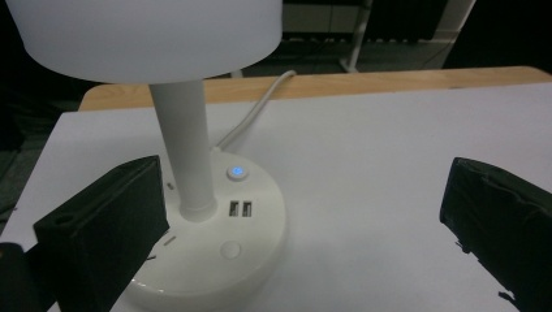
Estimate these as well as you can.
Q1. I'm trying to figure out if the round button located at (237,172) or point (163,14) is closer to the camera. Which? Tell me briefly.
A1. I'd say point (163,14).

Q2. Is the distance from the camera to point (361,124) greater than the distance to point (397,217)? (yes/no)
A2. yes

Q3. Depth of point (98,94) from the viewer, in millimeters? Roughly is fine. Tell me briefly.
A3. Looks like 372 millimeters.

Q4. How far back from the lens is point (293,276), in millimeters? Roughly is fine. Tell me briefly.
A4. Roughly 189 millimeters.

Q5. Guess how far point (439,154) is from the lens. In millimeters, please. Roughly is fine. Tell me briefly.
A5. 297 millimeters.

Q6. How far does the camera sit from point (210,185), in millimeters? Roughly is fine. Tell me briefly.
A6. 169 millimeters, roughly.

